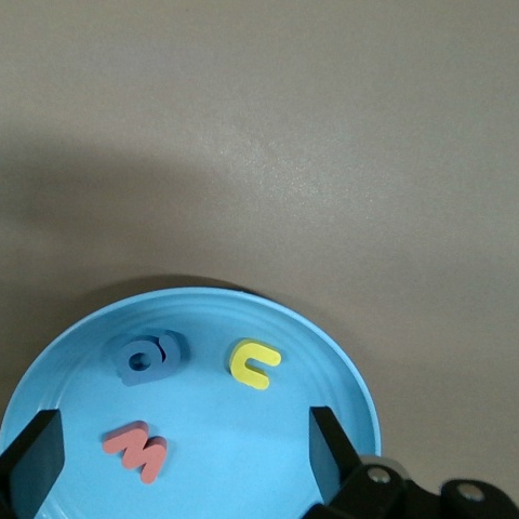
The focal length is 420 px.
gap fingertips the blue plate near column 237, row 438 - 8.3 cm
